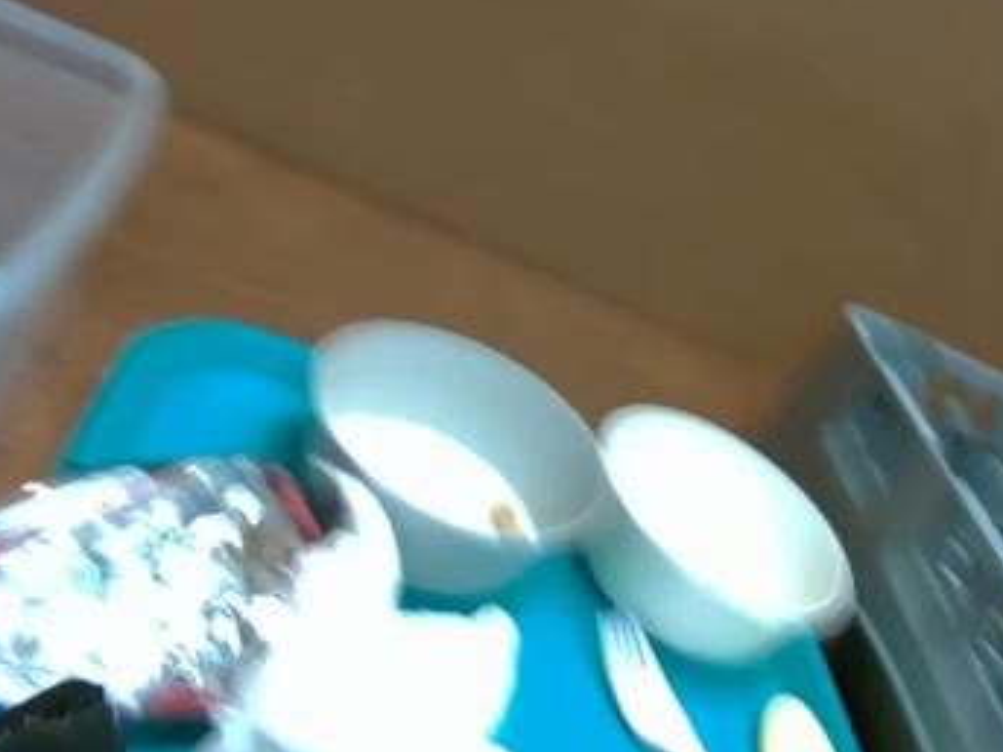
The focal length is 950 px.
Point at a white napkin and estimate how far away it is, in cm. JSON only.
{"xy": [366, 715], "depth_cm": 25.8}
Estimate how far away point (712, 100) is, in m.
0.584
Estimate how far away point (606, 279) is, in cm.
64.4
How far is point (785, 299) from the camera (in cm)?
66.0
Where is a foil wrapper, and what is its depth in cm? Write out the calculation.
Location: (97, 574)
Endpoints: (118, 469), (129, 712)
Size in pixels = sqrt((129 - 118)^2 + (712 - 469)^2) = 243 px
Actual size ≈ 6.4 cm
Distance from the camera = focal length * actual size / size in pixels = 950 * 6.4 / 243 = 25.0 cm
